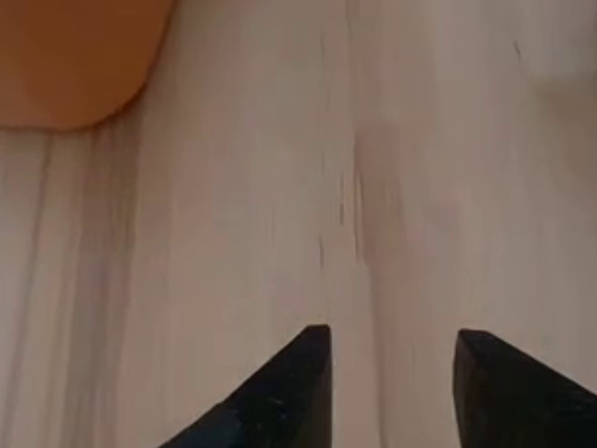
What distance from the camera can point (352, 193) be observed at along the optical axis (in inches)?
11.94

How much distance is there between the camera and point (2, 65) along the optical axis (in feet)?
0.89

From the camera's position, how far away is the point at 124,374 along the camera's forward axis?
0.28 m

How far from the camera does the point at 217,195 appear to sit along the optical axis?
31.3 cm

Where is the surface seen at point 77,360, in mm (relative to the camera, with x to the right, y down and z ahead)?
(-98, 61, 288)

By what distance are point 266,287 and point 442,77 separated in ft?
0.46

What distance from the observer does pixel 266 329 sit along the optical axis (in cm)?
28.2

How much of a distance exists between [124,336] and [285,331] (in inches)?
2.87

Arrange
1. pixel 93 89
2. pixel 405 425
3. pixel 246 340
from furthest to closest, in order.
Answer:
pixel 93 89 → pixel 246 340 → pixel 405 425

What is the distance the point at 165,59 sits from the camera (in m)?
0.35

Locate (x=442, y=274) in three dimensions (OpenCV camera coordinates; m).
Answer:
(0.065, 0.022, 0.281)

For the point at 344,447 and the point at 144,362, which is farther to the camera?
the point at 144,362

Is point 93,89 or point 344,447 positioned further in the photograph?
point 93,89

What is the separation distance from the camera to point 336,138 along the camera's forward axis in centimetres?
31.7

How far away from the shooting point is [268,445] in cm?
6.5

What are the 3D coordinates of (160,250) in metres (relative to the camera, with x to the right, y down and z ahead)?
(-0.065, 0.013, 0.305)

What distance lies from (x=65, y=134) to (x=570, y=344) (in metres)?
0.27

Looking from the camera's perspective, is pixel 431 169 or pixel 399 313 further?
pixel 431 169

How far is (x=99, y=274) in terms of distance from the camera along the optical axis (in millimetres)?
304

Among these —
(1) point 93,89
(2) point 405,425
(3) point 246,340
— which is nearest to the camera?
(2) point 405,425

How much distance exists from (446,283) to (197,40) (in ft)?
0.62

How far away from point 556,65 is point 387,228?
124 millimetres
